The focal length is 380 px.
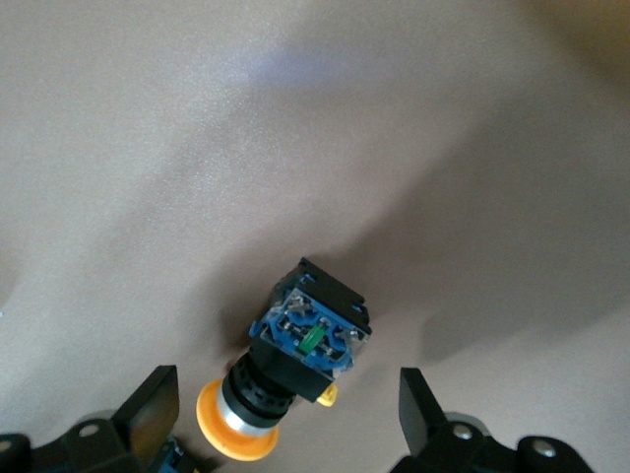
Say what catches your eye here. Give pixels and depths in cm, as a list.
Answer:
- yellow-capped button (296,366): 13.5 cm

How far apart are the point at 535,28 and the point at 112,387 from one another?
0.759 ft

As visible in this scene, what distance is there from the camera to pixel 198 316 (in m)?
0.169

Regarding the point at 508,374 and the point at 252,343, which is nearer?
the point at 252,343

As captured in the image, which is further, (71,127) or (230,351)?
(230,351)

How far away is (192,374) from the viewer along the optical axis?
17.9 cm

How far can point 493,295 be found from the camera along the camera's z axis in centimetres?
15.3

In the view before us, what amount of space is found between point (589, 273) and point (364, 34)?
12.4 centimetres

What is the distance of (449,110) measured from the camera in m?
0.134

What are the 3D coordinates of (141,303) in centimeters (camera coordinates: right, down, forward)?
(-7.9, 2.9, 16.9)

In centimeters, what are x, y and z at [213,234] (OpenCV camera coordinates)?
(-4.3, -0.2, 15.5)

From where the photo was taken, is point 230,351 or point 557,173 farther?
point 230,351

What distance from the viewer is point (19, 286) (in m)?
0.171

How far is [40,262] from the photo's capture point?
6.56 inches

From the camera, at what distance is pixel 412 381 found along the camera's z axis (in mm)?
133

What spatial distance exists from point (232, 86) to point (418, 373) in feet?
0.408

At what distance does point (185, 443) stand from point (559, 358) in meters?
0.181

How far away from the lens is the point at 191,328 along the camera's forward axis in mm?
171
